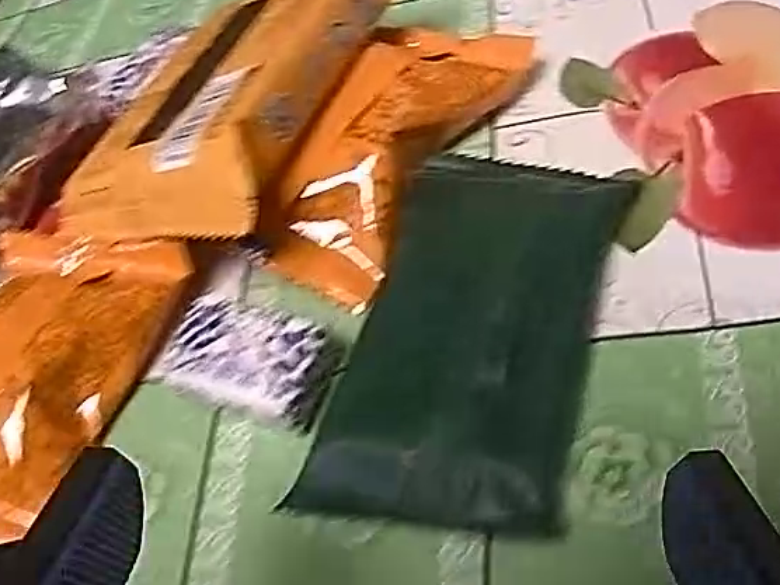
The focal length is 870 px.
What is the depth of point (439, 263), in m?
0.184
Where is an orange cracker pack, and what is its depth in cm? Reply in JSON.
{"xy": [191, 156], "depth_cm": 18.7}
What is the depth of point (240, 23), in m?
0.231
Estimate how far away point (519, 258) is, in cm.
17.9
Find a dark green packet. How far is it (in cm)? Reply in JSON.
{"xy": [448, 421], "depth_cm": 15.8}
